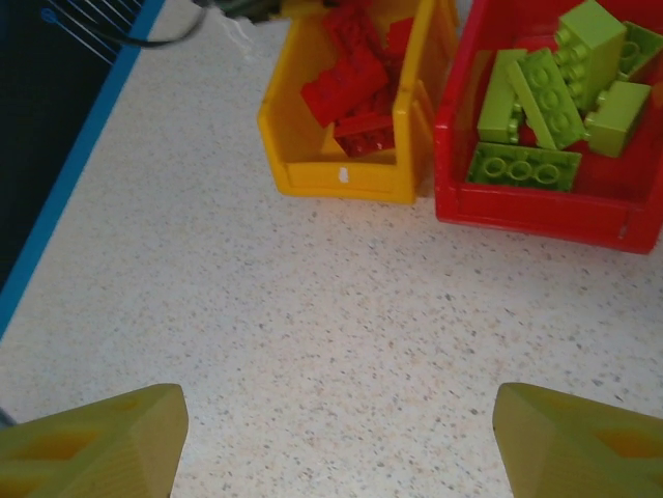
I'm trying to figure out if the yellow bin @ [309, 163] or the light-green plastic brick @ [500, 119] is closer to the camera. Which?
the light-green plastic brick
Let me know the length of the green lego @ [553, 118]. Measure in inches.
approx. 2.5 in
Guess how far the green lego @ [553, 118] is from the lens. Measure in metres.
approx. 0.256 m
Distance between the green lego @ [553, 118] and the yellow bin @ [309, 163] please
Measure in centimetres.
approx. 17.0 cm
